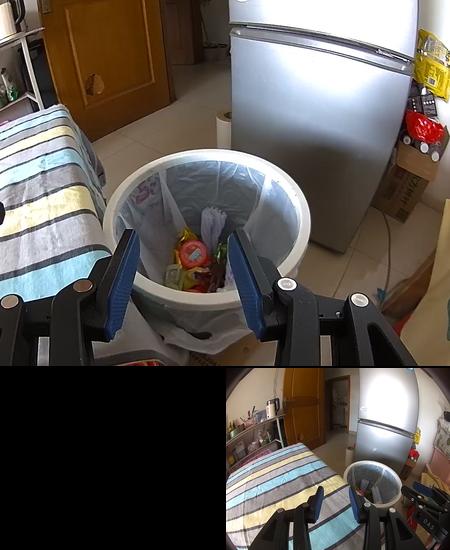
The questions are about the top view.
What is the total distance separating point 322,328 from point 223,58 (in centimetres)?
333.4

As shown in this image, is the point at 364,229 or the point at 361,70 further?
the point at 364,229

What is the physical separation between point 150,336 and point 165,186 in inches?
9.69

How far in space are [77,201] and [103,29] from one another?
4.242ft

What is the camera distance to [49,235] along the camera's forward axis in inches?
7.58

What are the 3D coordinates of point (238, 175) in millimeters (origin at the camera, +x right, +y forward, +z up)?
(20, 383, 12)

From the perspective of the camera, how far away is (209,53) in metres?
2.865

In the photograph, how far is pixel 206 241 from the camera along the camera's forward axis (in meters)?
0.421

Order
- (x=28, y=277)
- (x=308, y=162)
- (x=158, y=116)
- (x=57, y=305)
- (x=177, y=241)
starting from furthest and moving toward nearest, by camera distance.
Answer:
(x=158, y=116)
(x=308, y=162)
(x=177, y=241)
(x=28, y=277)
(x=57, y=305)

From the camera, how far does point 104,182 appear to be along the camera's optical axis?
2.339 feet

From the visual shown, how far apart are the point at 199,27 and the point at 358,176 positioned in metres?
2.763

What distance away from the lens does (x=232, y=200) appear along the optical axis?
0.414 meters

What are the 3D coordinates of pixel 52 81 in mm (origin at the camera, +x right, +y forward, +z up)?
(-862, 997, 522)

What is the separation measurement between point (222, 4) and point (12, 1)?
2967 mm

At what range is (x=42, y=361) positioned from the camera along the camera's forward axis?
98 millimetres

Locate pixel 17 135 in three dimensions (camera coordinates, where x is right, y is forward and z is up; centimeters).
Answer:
(-39.3, 35.9, 9.0)

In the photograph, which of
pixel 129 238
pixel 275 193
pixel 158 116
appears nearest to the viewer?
pixel 129 238

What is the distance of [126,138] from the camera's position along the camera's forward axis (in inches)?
53.23

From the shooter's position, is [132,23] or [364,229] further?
[132,23]

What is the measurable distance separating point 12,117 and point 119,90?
2.217 ft

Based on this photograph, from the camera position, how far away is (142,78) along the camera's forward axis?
1.441 meters

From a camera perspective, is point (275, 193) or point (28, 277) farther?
point (275, 193)

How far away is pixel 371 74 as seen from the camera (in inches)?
17.16
